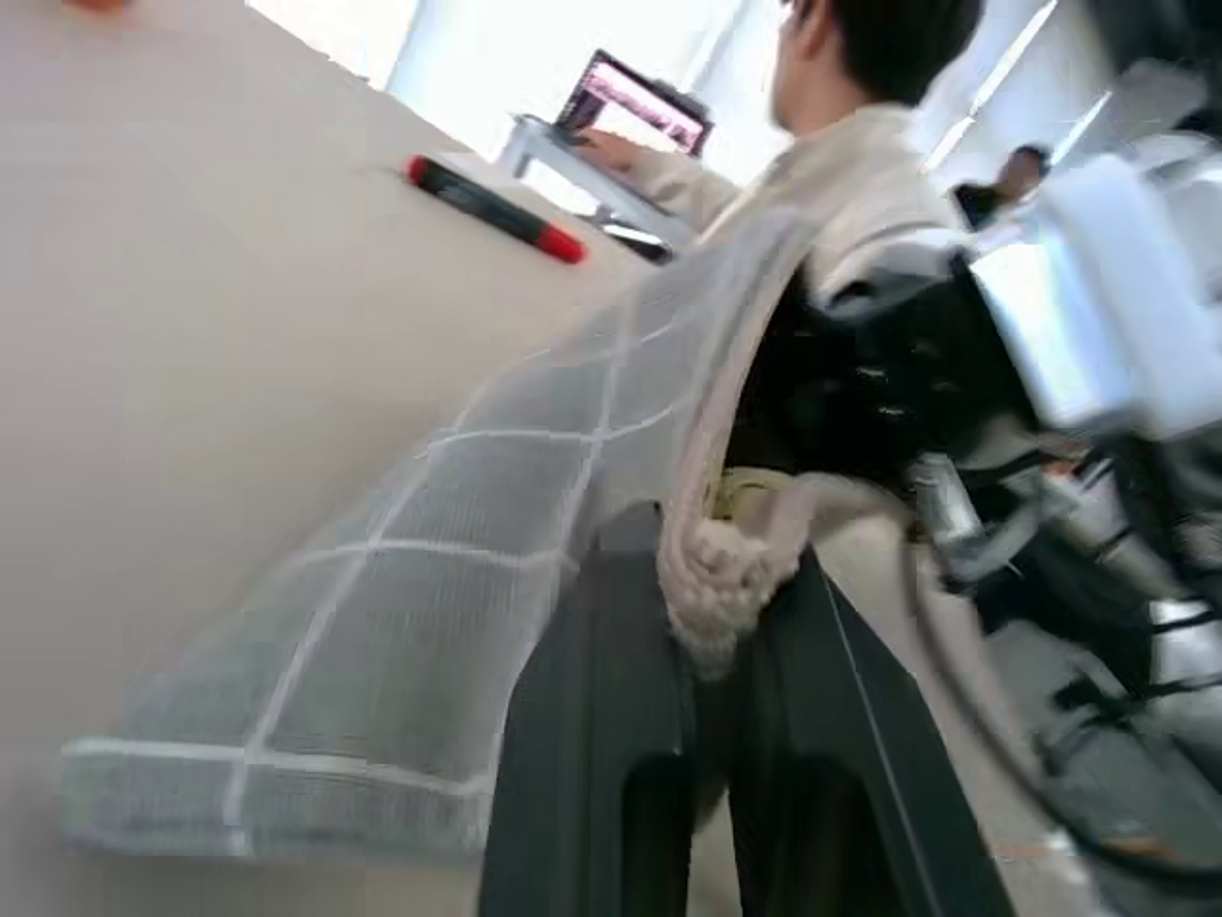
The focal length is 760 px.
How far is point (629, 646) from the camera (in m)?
0.065
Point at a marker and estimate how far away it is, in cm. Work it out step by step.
Pixel: (430, 176)
Opposite edges: (409, 165), (583, 258)
Apparent span = √((583 - 409)² + (258 - 165)²) = 197 px
Actual span ≈ 13.5 cm
Distance from the camera = focal length · actual span / apparent span = 760 · 13.5 / 197 = 52.1 cm
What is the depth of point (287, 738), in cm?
11.4
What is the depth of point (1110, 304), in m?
0.136
